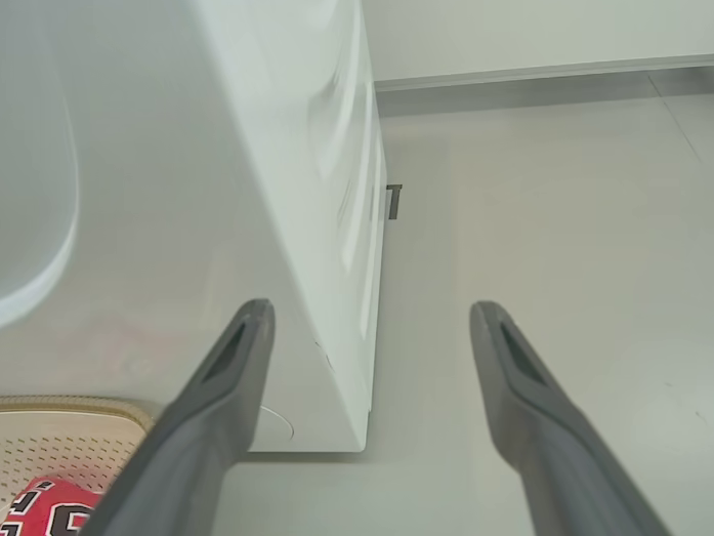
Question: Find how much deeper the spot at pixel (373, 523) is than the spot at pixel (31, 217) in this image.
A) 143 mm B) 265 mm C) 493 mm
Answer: A)

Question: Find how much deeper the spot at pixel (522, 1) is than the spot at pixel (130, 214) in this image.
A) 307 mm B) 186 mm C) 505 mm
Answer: C)

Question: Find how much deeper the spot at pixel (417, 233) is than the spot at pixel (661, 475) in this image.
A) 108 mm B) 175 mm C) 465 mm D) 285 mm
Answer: D)

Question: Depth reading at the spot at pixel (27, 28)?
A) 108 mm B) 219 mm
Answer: B)

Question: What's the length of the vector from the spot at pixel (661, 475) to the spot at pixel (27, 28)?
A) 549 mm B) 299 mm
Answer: A)

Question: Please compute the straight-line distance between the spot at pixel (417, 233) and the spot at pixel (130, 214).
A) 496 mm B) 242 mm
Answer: A)

